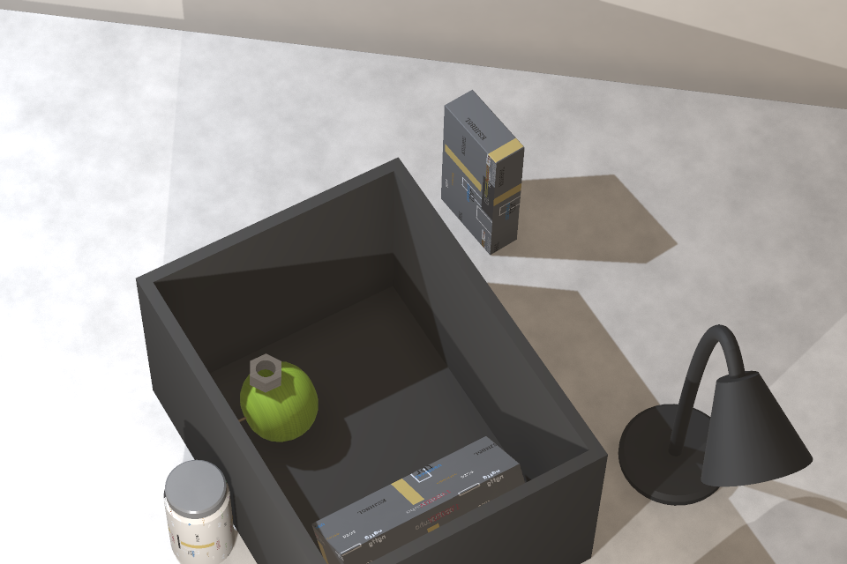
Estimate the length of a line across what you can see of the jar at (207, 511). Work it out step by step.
Actual size: about 6.3 cm
Endpoints: (166, 516), (230, 509)
Apparent size = sqrt((230 - 166)^2 + (516 - 509)^2) = 64 px
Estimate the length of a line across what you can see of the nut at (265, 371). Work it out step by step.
Actual size: about 4.0 cm
Endpoints: (265, 354), (265, 392)
Apparent size = 392 - 354 = 38 px
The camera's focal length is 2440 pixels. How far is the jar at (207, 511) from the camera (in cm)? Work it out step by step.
Distance = focal length * actual size / apparent size = 2440 * 6.3 / 64 = 240.2 cm
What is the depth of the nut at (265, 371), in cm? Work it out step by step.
Distance = focal length * actual size / apparent size = 2440 * 4.0 / 38 = 256.8 cm
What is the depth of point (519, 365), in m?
2.40
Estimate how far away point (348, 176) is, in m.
2.76
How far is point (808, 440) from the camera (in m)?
2.58
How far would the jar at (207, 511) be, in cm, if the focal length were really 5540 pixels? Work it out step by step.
Distance = focal length * actual size / apparent size = 5540 * 6.3 / 64 = 545.3 cm
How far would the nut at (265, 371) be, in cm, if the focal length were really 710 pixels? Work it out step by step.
Distance = focal length * actual size / apparent size = 710 * 4.0 / 38 = 74.7 cm
